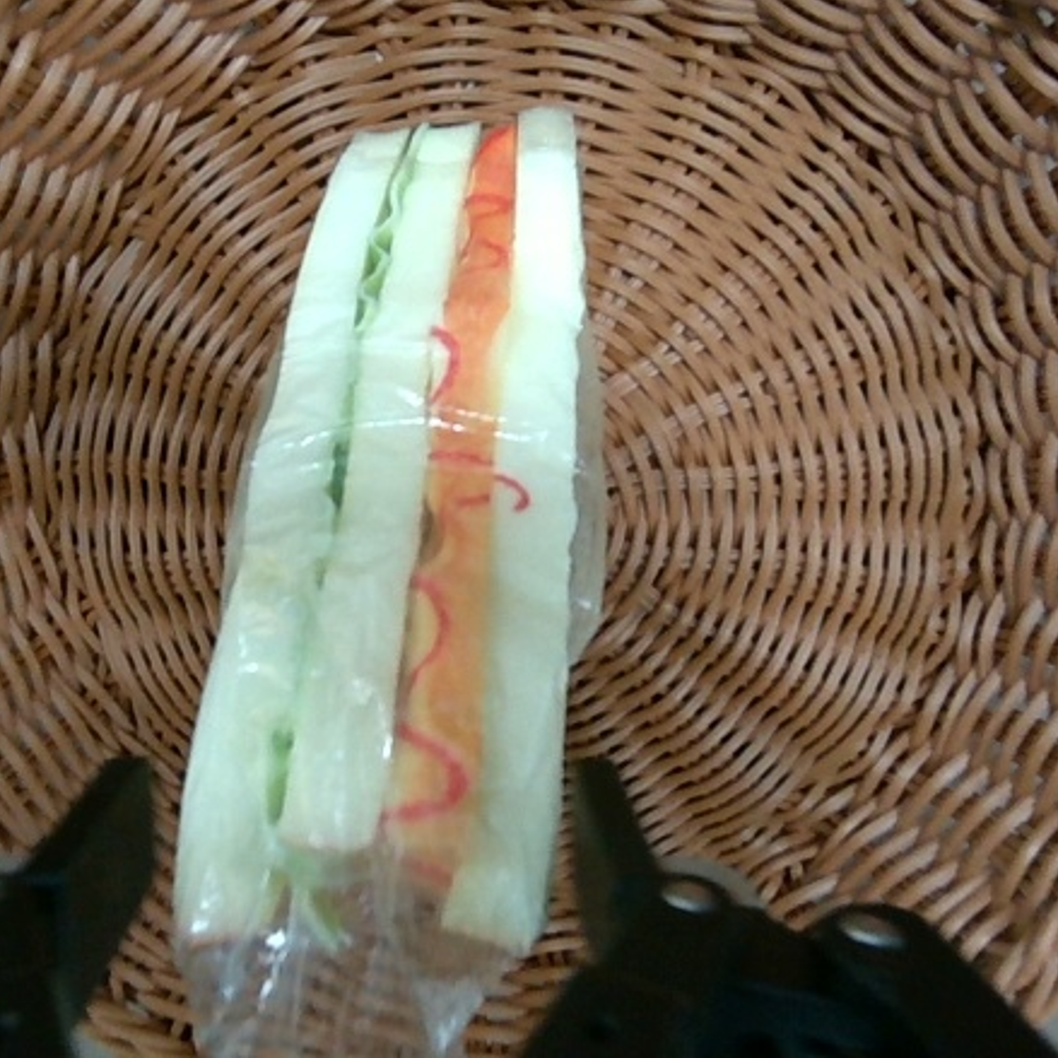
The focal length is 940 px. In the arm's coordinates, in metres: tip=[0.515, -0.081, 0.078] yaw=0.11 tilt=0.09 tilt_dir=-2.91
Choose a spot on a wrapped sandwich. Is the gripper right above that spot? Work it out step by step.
Wrapped sandwich: pixel (396, 531)
Spot straight below the gripper: (368, 791)
Offset right in the picture ≈ 0.009 m
Offset up in the picture ≈ 0.052 m
Picture right, in the arm's axes = (cos(yaw), sin(yaw)) = (cos(0.11), sin(0.11)) = (0.994, 0.110)
Picture up, in the arm's axes = (-sin(yaw), cos(yaw)) = (-0.110, 0.994)
Move = offset right × picture right + offset up × picture up = 0.009 × (0.994, 0.110) + 0.052 × (-0.110, 0.994) = (0.003, 0.053) m
New position = tip + move = (0.515, -0.081) + (0.003, 0.053) = (0.518, -0.028) m
Length of the move = √(0.003² + 0.053²) = 0.053 m
Lined up (within 0.02 m)? 0.053 ≥ 0.02, so no
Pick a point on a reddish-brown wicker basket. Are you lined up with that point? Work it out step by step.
Reddish-brown wicker basket: pixel (818, 507)
Spot straight below the gripper: (368, 791)
Offset right in the picture ≈ 0.094 m
Offset up in the picture ≈ 0.040 m
Picture right, in the arm's axes = (cos(yaw), sin(yaw)) = (cos(0.11), sin(0.11)) = (0.994, 0.110)
Picture up, in the arm's axes = (-sin(yaw), cos(yaw)) = (-0.110, 0.994)
Move = offset right × picture right + offset up × picture up = 0.094 × (0.994, 0.110) + 0.040 × (-0.110, 0.994) = (0.089, 0.050) m
New position = tip + move = (0.515, -0.081) + (0.089, 0.050) = (0.604, -0.031) m
Length of the move = √(0.089² + 0.050²) = 0.102 m
Lined up (within 0.02 m)? 0.102 ≥ 0.02, so no
